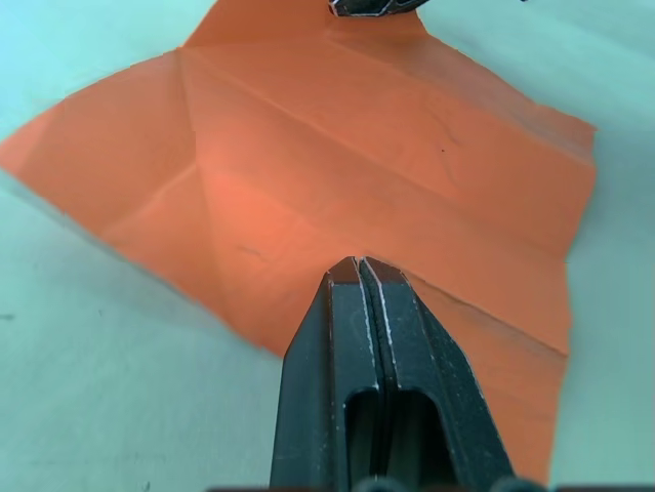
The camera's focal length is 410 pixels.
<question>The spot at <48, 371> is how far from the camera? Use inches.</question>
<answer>3.6 in.</answer>
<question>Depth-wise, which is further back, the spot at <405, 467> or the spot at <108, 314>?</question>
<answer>The spot at <108, 314>.</answer>
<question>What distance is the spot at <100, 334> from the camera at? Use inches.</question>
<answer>3.6 in.</answer>
